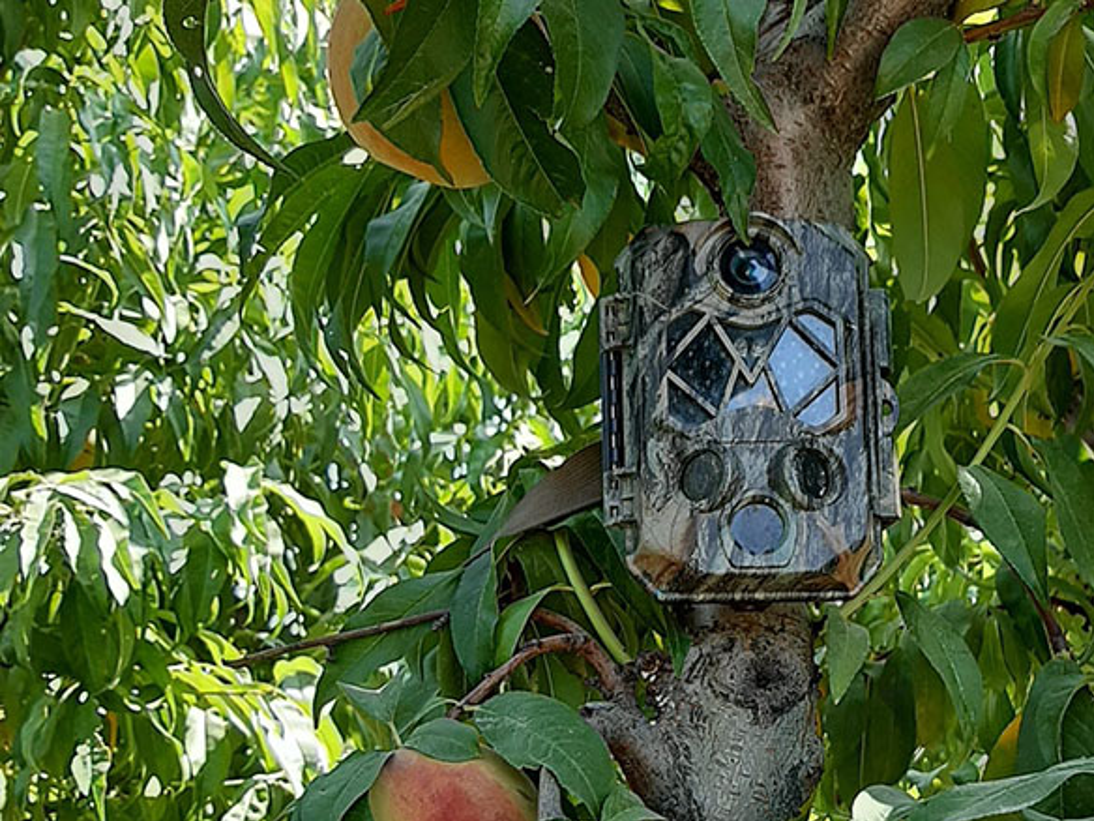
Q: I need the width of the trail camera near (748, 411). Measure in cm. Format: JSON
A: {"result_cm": 10.6}
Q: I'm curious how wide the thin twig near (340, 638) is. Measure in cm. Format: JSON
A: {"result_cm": 0.5}
